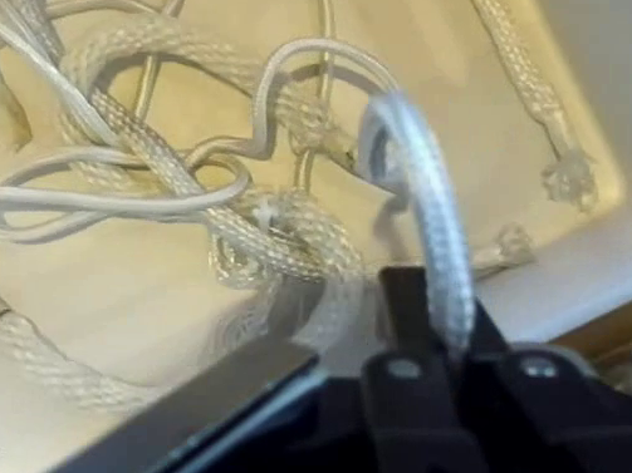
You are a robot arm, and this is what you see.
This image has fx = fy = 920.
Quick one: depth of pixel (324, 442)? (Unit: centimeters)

12.0

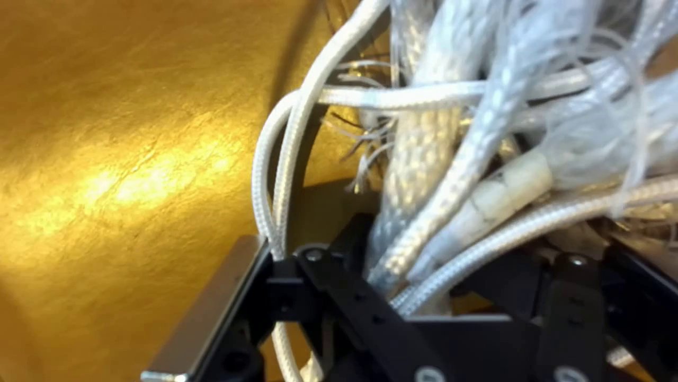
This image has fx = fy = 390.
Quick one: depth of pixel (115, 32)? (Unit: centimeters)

15.5

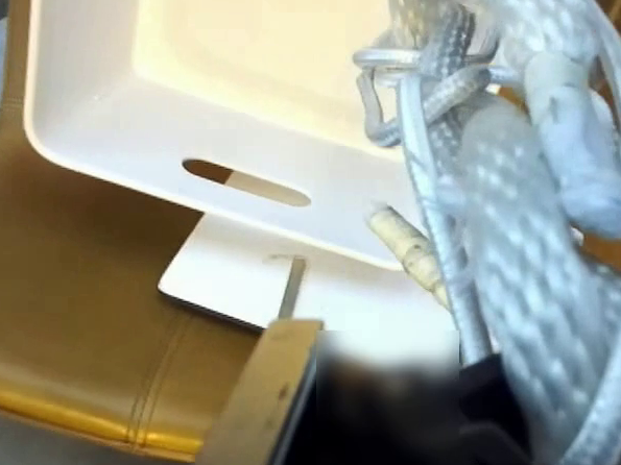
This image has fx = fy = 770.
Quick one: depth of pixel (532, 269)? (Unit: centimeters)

13.0

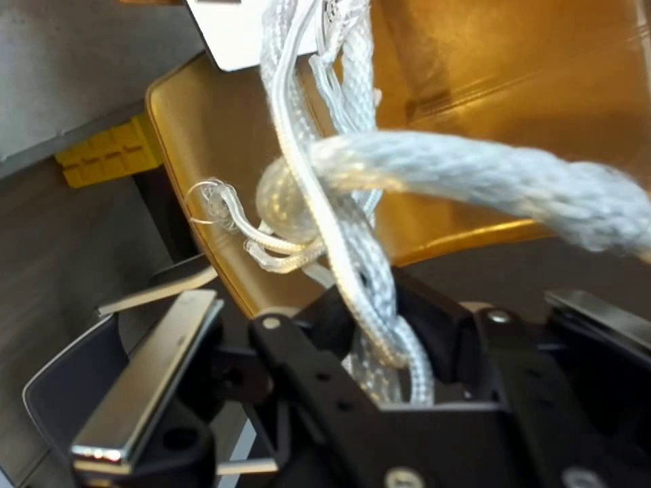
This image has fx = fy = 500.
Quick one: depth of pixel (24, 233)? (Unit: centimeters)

127.6

